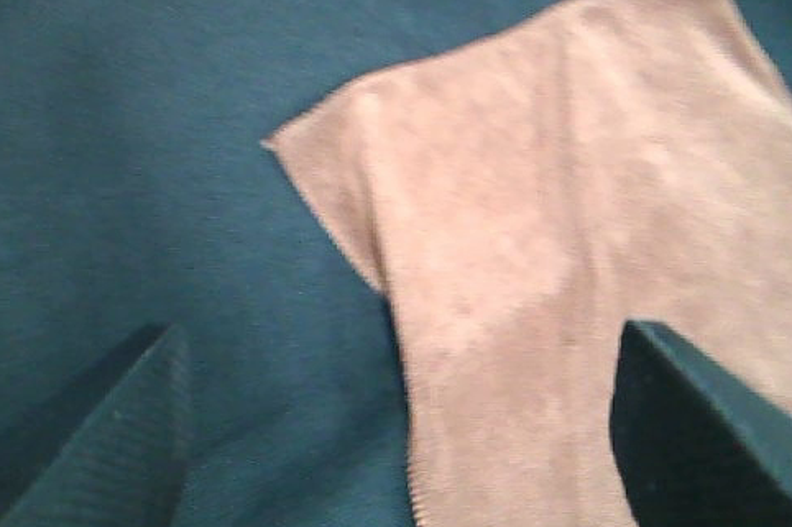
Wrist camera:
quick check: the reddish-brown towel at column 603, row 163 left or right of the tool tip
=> Right.
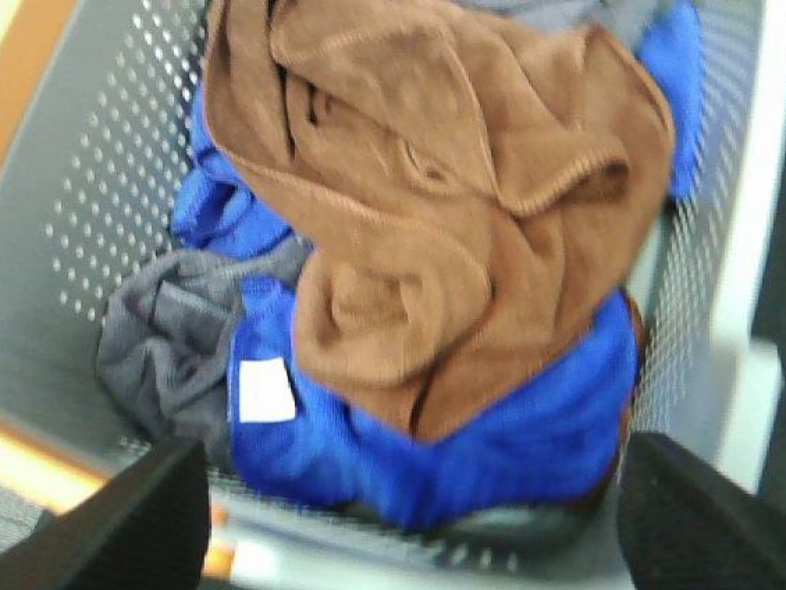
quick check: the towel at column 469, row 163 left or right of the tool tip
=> Right.
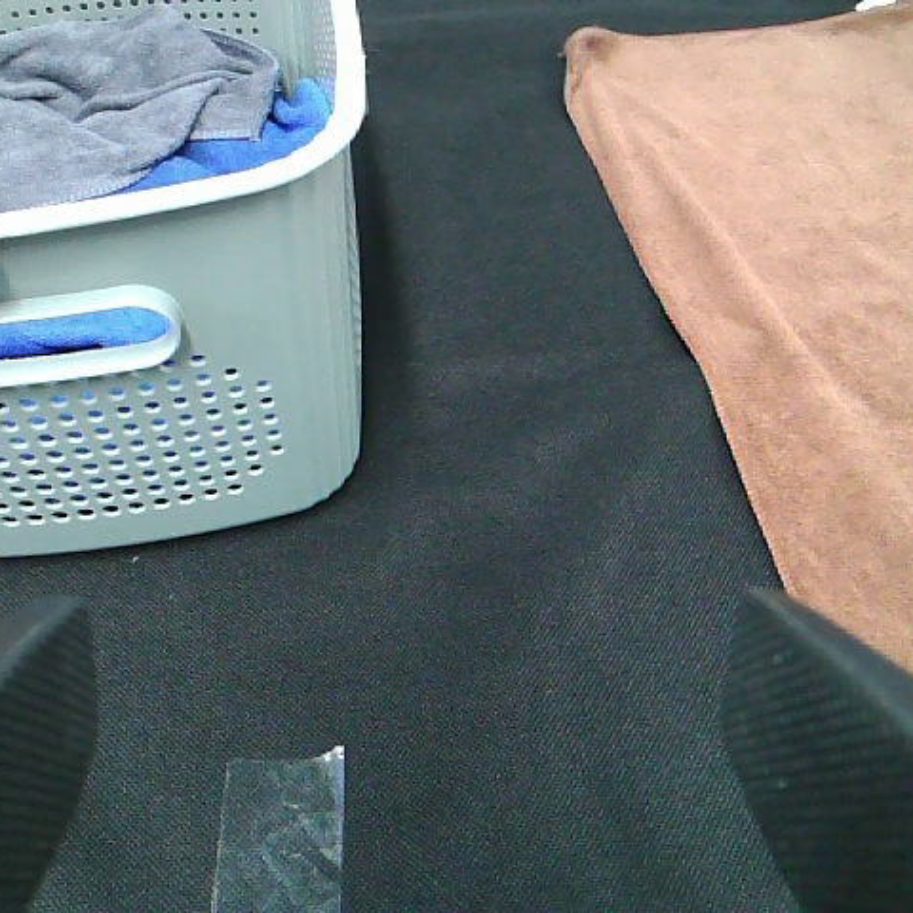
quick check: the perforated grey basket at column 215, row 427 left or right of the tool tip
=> Left.
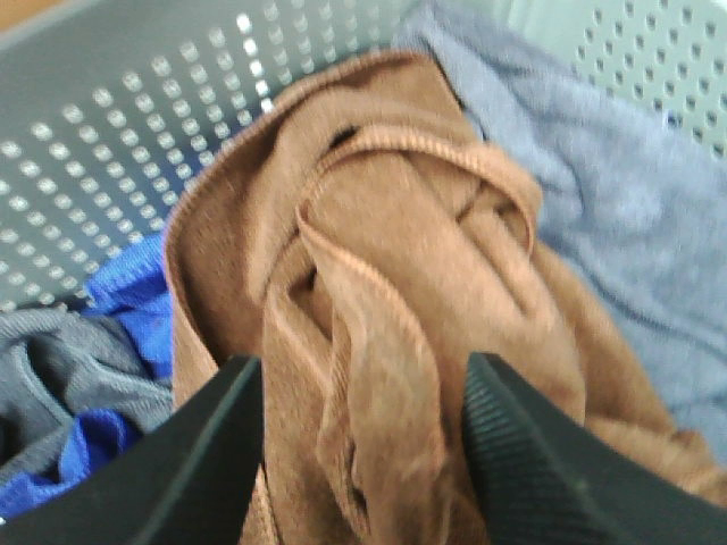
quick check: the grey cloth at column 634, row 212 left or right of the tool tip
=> Right.
